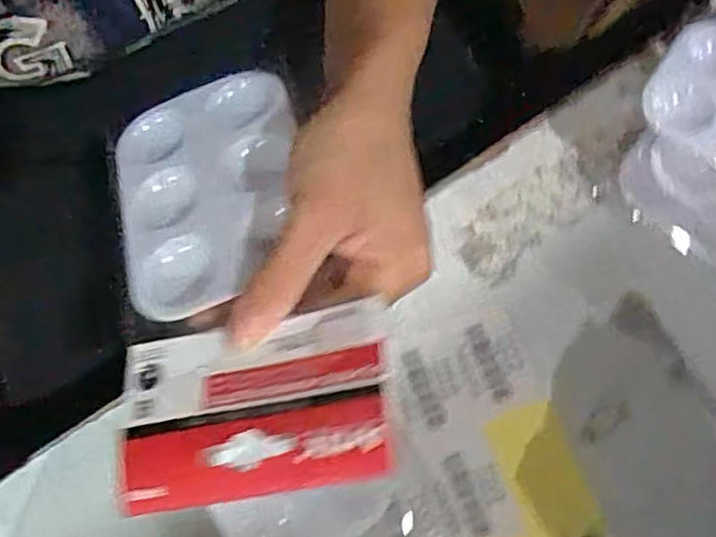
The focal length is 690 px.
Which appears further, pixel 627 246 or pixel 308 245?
pixel 627 246

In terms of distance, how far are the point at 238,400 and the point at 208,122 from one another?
5.47 inches

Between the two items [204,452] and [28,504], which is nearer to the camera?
[204,452]

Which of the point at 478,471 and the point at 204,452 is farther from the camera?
the point at 478,471

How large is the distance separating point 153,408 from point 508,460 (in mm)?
211

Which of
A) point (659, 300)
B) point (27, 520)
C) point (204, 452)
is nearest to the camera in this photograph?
point (204, 452)

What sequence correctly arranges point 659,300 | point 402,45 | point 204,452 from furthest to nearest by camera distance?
point 659,300 > point 402,45 > point 204,452

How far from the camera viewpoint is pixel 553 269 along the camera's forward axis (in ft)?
1.34

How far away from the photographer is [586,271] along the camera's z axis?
0.41 metres

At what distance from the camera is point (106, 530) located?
1.198 feet

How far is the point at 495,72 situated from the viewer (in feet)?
1.99

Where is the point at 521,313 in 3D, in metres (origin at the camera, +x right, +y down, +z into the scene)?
(0.093, 0.025, 0.402)

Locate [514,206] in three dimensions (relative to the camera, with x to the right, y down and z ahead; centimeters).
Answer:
(9.3, -3.7, 41.6)

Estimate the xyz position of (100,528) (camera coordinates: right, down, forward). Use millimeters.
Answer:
(-137, 138, 365)

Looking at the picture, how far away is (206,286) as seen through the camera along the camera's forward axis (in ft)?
0.90

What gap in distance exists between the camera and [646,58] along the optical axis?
0.44 metres

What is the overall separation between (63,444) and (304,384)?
203 mm

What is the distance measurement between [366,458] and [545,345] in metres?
0.21

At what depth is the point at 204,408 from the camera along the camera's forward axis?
245 mm

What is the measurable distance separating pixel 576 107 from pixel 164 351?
0.31m

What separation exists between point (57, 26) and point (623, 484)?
1.189ft

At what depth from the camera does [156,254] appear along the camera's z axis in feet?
0.92

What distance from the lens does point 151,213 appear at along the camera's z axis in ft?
0.96
